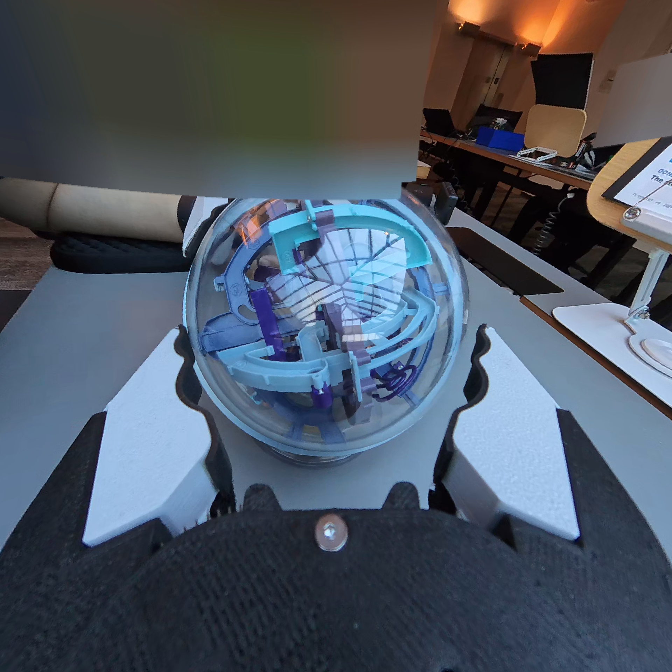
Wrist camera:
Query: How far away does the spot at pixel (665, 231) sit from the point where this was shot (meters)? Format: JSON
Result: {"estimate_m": 0.266}
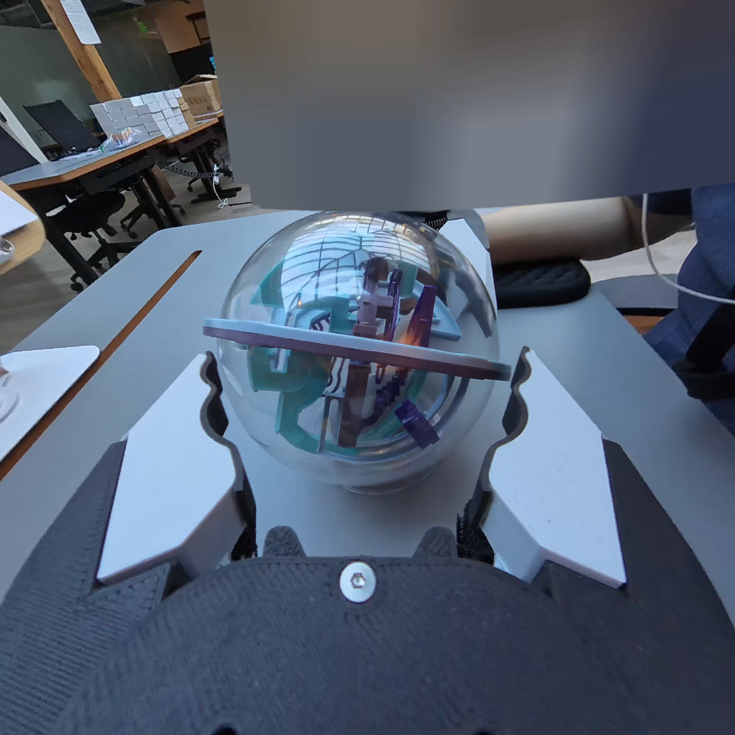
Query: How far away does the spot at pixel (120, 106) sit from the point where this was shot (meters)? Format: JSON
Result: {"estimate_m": 2.345}
